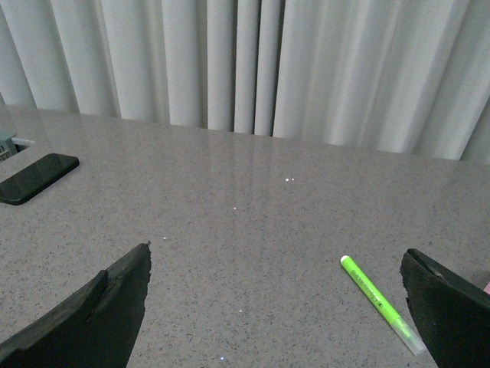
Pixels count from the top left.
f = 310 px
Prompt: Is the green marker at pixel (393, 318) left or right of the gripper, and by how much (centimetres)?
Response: right: 15.4

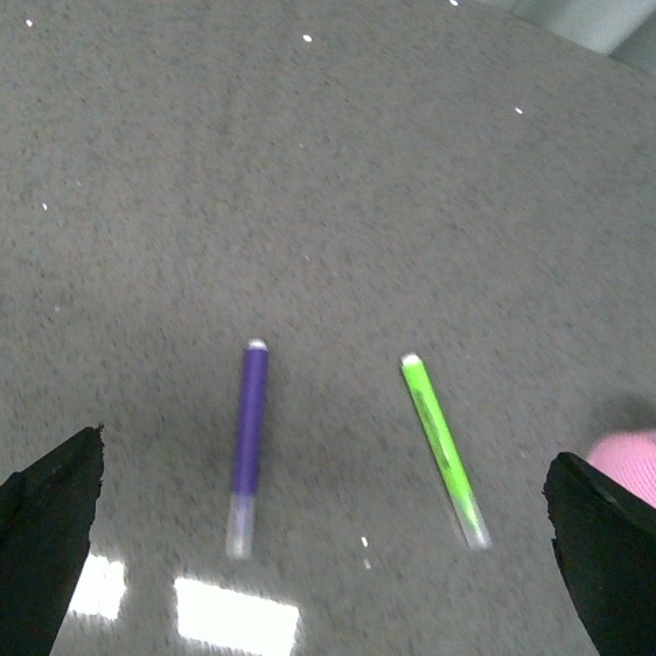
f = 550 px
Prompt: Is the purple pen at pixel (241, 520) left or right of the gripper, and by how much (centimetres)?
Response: left: 2.9

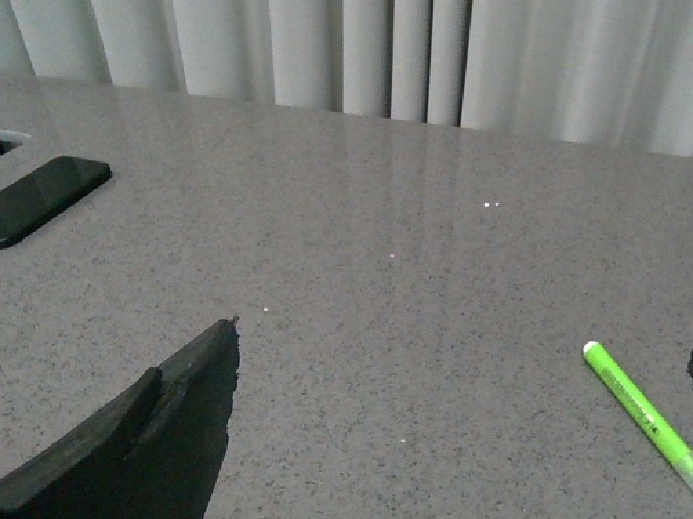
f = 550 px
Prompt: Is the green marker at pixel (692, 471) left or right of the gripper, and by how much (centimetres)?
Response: right: 15.9

